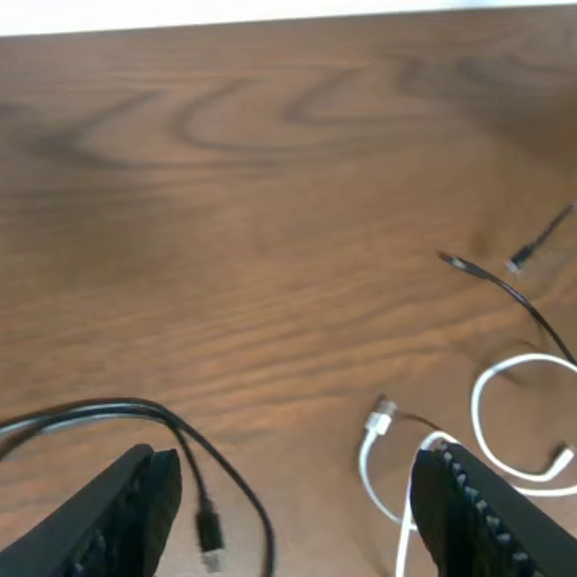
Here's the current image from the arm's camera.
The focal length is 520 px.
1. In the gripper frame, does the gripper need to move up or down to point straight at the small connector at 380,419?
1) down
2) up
1
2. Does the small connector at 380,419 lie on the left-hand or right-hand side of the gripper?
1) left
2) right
2
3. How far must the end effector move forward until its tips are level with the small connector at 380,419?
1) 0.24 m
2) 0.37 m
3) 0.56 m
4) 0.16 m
1
